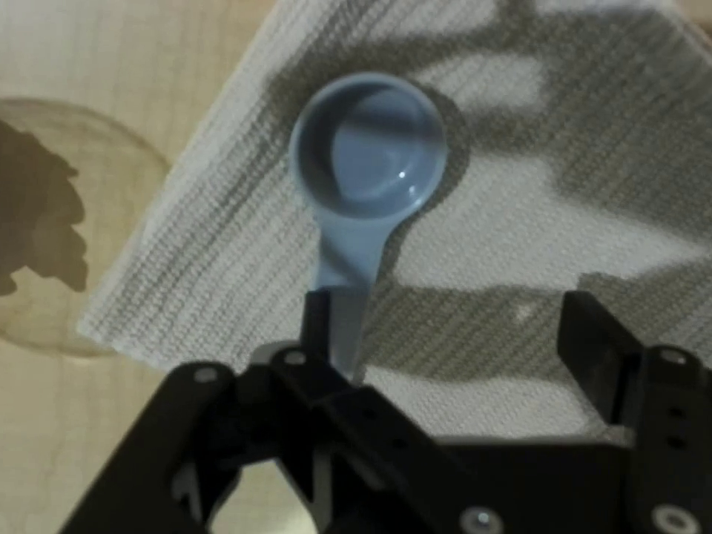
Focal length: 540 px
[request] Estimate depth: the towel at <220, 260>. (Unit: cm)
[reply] 16.7 centimetres, roughly.
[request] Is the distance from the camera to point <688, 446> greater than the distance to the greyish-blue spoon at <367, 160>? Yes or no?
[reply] No.
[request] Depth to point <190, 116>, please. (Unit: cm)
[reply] I'd say 16.4 centimetres.
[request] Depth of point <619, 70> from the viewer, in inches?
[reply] It's 6.1 inches away.
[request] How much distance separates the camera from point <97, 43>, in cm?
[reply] 15.3 centimetres from the camera.
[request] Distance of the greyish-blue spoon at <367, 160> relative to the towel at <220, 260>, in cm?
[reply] Somewhere around 5.5 centimetres.
